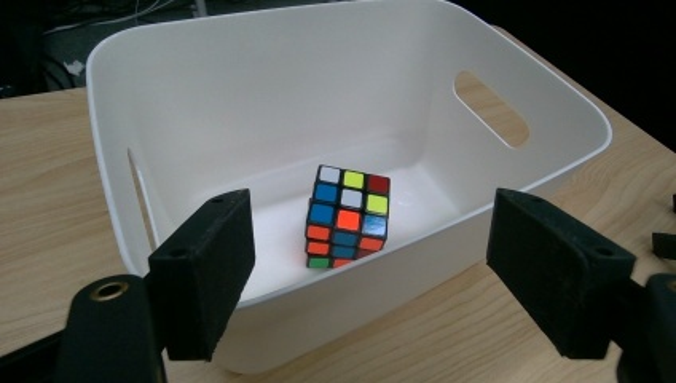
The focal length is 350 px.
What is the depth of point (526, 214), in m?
0.083
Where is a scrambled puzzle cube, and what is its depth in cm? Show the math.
Pixel: (348, 211)
Edges: (308, 215), (386, 224)
Span in pixels = √((386 - 308)² + (224 - 215)²) = 79 px
Actual span ≈ 5.4 cm
Distance from the camera = focal length · actual span / span in pixels = 350 · 5.4 / 79 = 23.9 cm
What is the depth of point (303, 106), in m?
0.293
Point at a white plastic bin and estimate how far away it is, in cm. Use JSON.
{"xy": [238, 99], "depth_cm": 25.8}
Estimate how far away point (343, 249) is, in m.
0.250
